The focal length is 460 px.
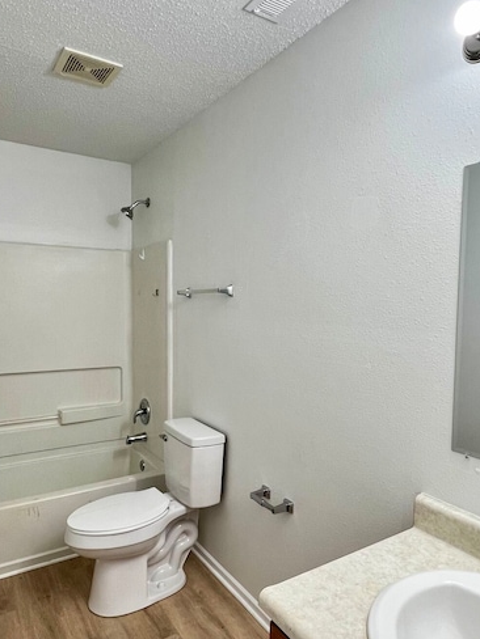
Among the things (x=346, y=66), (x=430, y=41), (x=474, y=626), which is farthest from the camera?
(x=346, y=66)

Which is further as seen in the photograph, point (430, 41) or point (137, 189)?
point (137, 189)

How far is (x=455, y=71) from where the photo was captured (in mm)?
1206

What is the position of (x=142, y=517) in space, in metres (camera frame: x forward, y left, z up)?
(2.06, 0.44, -0.91)

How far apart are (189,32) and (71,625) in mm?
2470

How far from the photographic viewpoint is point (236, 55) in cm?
189

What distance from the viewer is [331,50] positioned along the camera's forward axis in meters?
1.61

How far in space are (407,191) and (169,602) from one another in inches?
80.6

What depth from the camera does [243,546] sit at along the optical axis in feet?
6.95

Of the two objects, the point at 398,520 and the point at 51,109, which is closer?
the point at 398,520

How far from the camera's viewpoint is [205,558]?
242cm

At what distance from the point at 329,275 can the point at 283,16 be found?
35.5 inches

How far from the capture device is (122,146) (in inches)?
117

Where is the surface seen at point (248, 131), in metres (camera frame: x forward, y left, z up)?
(2.06, -0.04, 0.82)

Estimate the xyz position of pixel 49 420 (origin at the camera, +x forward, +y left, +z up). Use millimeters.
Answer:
(3107, 1276, -693)

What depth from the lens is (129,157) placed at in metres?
3.21

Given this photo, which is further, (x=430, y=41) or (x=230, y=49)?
(x=230, y=49)

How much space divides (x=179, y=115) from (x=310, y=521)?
6.82 feet

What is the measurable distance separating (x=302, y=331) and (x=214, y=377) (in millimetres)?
745

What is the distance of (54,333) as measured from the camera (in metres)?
3.10

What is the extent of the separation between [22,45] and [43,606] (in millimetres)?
2414

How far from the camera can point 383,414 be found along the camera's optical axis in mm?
1384

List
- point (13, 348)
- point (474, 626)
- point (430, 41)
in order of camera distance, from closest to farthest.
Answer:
1. point (474, 626)
2. point (430, 41)
3. point (13, 348)
